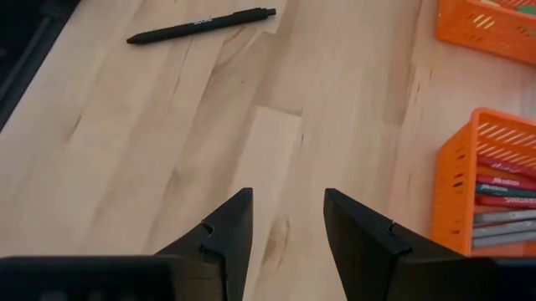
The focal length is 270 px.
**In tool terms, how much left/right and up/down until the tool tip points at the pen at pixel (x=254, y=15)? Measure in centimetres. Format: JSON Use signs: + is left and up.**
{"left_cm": 2.3, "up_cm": 8.8}

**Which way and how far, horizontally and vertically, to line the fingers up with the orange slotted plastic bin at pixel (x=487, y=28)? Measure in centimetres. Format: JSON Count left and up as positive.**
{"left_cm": -19.0, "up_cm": 7.6}

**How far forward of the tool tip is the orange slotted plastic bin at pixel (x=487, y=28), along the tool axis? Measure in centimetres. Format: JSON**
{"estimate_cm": 17.5}

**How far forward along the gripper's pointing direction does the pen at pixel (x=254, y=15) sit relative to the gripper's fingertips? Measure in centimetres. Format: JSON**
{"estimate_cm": 20.1}

